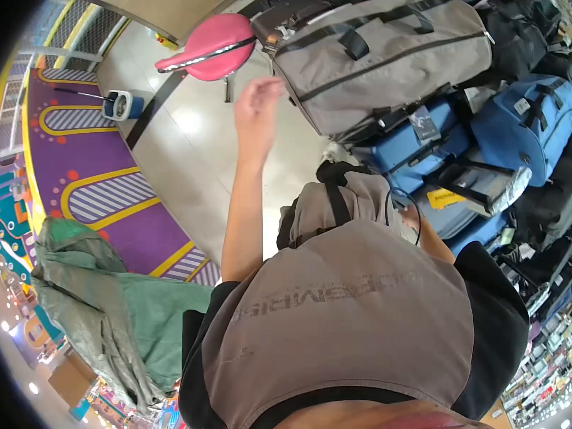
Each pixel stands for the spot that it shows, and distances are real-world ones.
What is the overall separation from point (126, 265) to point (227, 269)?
1.08 m

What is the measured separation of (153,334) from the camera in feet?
2.55

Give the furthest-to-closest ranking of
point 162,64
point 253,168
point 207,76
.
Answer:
point 207,76, point 162,64, point 253,168

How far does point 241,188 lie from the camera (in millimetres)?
329

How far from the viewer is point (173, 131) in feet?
4.97

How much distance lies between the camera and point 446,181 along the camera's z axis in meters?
0.69

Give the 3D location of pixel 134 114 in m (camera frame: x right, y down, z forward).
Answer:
(-1.387, -0.874, 1.478)

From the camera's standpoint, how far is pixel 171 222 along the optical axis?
1663 mm

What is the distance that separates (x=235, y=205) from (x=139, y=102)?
79.92 inches

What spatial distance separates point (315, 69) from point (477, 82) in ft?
2.49

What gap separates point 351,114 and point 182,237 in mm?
1742

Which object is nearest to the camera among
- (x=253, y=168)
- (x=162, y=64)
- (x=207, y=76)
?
(x=253, y=168)

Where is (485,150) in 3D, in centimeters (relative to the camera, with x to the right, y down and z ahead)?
(81.7, -27.2, 60.4)

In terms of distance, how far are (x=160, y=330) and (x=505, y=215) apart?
1.83 meters

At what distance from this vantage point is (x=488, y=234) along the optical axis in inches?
29.42

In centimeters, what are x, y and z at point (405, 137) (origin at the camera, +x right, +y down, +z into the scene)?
(43.8, -29.0, 69.9)

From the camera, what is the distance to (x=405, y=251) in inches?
10.55

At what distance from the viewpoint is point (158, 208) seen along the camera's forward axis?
1533mm

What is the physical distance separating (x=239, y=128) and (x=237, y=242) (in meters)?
0.18

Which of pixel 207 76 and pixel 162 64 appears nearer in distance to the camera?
pixel 162 64

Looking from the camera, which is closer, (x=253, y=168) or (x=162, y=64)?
(x=253, y=168)

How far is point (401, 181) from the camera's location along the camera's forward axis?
74.7cm
